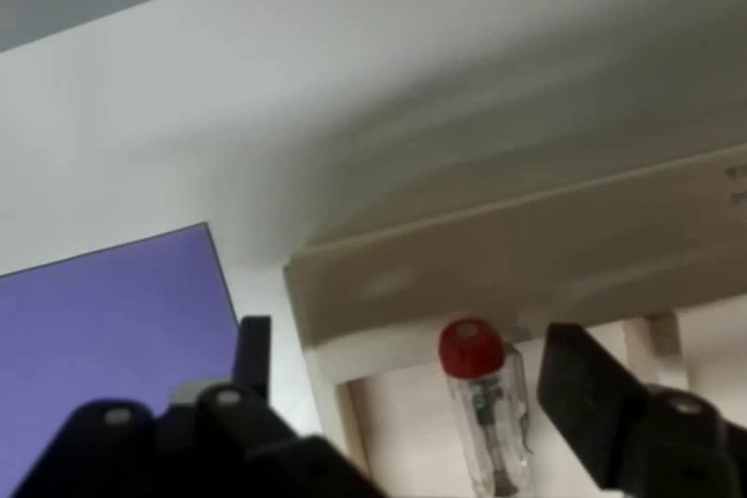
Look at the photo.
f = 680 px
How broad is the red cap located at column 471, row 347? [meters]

0.016 metres.

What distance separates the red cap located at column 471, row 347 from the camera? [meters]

0.174 metres.

